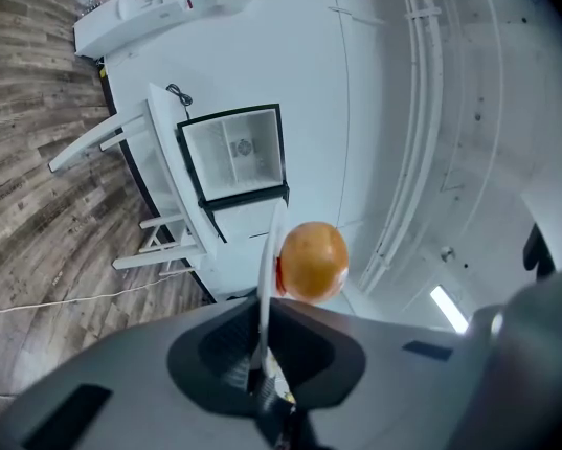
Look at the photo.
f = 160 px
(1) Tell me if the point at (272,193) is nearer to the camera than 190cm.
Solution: Yes.
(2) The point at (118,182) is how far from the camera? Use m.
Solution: Its depth is about 0.833m.
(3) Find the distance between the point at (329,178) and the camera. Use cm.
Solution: It's about 169.2cm away.
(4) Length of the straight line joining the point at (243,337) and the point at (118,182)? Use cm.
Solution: Around 149.1cm, point to point.
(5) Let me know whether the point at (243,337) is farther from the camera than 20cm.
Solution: No.
